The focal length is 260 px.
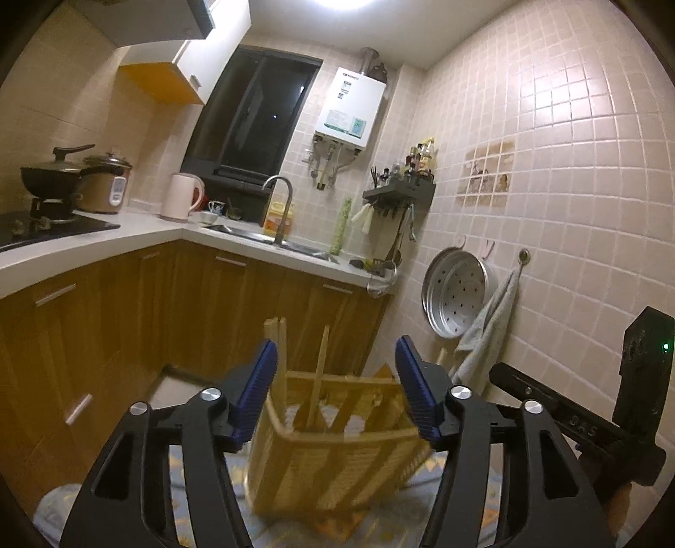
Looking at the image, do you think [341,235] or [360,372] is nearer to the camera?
[360,372]

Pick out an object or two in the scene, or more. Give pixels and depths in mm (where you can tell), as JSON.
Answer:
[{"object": "dark window", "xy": [257, 118]}, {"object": "white kettle", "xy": [182, 196], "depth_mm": 1061}, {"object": "bamboo utensil holder", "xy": [333, 464], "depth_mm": 157}, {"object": "black pan", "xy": [51, 177]}, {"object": "rice cooker", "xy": [108, 186]}, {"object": "faucet", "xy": [280, 230], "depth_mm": 1472}]

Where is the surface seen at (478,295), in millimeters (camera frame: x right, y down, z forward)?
(414, 48, 685)

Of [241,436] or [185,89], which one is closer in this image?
[241,436]

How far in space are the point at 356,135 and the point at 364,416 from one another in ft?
5.234

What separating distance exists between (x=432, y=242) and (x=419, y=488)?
91.3 centimetres

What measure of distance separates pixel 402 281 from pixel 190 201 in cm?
112.0

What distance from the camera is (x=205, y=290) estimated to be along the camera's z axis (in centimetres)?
108.1

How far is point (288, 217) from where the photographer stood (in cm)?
156.2

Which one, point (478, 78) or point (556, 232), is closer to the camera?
point (556, 232)

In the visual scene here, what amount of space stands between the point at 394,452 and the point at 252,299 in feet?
3.449

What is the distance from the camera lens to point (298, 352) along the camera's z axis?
1.247 m

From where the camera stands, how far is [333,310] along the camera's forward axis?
1220mm

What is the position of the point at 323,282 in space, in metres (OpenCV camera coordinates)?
(-0.063, 0.014, 1.174)

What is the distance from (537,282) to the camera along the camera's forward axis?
488 millimetres

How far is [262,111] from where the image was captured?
57.81 inches

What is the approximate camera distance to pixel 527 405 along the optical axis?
6.8cm

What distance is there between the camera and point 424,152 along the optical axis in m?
1.090
